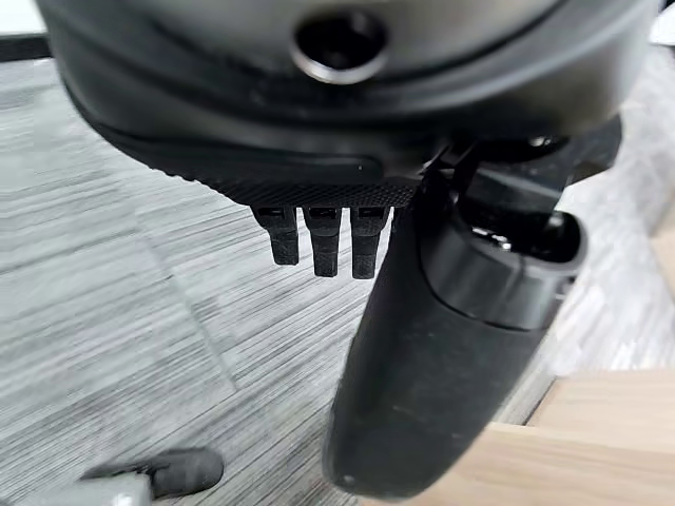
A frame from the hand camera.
whats closer to the camera the point at <200, 407> or the point at <554, 463>
a: the point at <554, 463>
b: the point at <200, 407>
a

depth from camera for the point at <99, 266>
a: 0.549 m
b: 0.295 m
c: 0.159 m
a

I want to know how far the point at <509, 106> is from the camera.
a: 0.046 m
b: 0.025 m
a

Where along the depth axis is the point at <173, 316>, counting from the camera?
a: 0.298 m
b: 0.580 m
c: 0.154 m
d: 0.079 m
b

Identify the one closer to the camera: the point at <584, 280> or the point at <405, 263>.
a: the point at <584, 280>
b: the point at <405, 263>
b

For the log: distance between the point at <584, 280> and the point at <200, 407>?
a: 0.470 m
b: 1.327 m
c: 0.790 m
b

